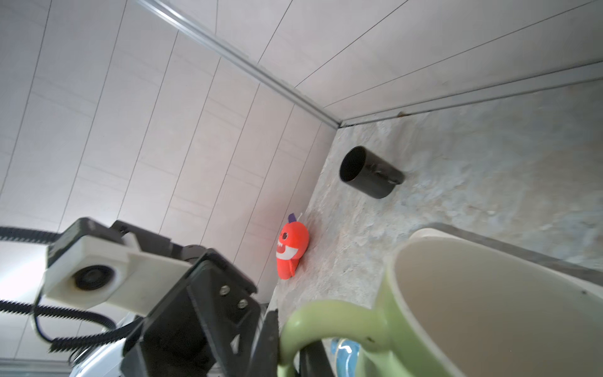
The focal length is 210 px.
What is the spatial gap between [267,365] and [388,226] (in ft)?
1.45

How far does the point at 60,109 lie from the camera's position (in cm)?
56.4

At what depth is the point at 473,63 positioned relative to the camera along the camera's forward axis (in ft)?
1.11

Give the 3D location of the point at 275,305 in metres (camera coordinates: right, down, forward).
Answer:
(-0.062, 0.354, 0.762)

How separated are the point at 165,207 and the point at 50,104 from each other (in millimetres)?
369

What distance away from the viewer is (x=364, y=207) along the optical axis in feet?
1.75

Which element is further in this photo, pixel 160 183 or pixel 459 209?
pixel 160 183

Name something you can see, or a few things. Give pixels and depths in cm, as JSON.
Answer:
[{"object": "black cylindrical cup", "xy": [368, 173], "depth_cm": 43.4}]

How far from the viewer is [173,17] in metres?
0.59

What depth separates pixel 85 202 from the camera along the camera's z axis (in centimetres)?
61.8

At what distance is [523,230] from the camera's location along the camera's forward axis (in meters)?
0.27

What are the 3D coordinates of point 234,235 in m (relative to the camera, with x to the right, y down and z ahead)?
(-0.216, 0.125, 0.782)

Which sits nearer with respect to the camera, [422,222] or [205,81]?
[422,222]

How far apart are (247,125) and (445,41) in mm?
558

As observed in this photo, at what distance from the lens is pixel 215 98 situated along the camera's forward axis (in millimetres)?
678

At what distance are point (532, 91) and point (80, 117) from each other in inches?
38.55

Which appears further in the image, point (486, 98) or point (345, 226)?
point (345, 226)

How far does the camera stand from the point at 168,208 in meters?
0.69
